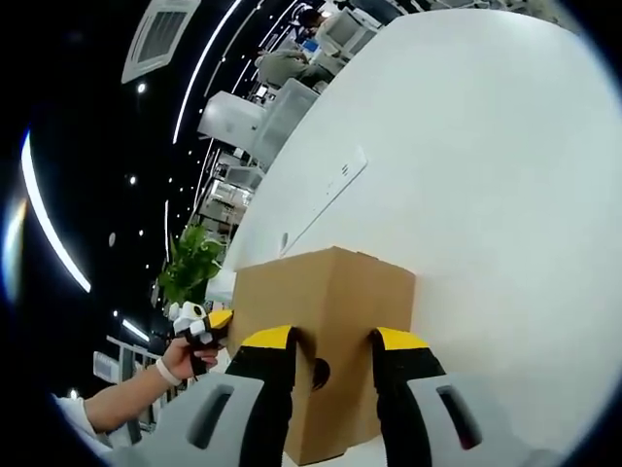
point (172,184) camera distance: 4.316 m.
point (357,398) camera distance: 0.099 m.
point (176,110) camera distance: 2.985 m.
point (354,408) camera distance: 0.097 m.
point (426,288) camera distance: 0.157 m.
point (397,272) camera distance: 0.144 m.
